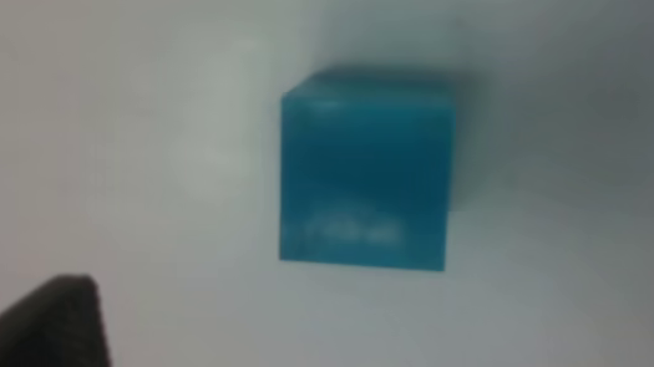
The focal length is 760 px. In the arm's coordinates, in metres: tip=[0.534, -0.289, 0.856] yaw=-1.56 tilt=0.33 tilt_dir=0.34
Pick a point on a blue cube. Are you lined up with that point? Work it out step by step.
Blue cube: pixel (366, 136)
Where the gripper would land: (407, 220)
Offset right in the image ≈ -0.010 m
Offset up in the image ≈ 0.019 m
Image right, in the arm's axes = (cos(yaw), sin(yaw)) = (cos(-1.56), sin(-1.56)) = (0.011, -1.000)
Image up, in the arm's axes = (-sin(yaw), cos(yaw)) = (1.000, 0.011)
Move = offset right * image right + offset up * image up = -0.010 * (0.011, -1.000) + 0.019 * (1.000, 0.011) = (0.019, 0.010) m
New position = tip + move = (0.534, -0.289) + (0.019, 0.010) = (0.553, -0.279) m
Distance to move = sqrt(0.019^2 + 0.010^2) = 0.021 m
Lined up (within 0.02 m)? 0.021 >= 0.02, so no
